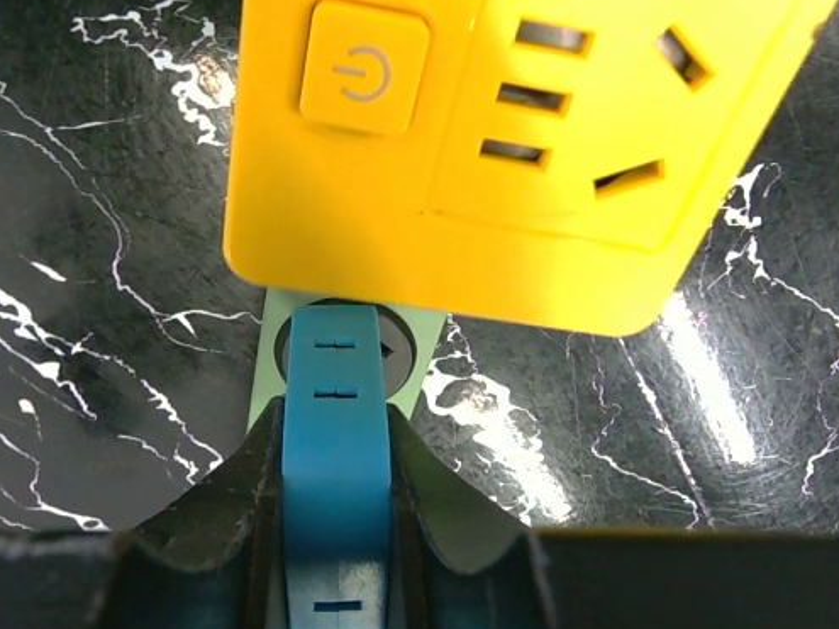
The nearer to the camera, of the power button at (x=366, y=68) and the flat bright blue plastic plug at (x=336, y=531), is the power button.
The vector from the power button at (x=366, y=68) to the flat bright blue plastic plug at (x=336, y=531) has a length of 68mm.
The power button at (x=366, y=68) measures 12mm across.
